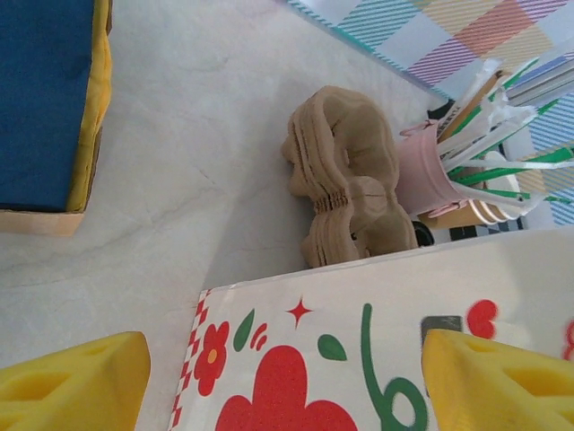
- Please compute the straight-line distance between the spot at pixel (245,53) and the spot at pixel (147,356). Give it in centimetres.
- The distance is about 36.7cm.
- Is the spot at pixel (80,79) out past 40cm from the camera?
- No
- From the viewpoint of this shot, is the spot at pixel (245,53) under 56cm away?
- Yes
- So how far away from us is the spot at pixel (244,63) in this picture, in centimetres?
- 38.3cm, roughly.
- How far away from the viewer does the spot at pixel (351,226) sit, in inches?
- 12.3in, roughly.
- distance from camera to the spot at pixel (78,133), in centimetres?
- Around 21.9cm.
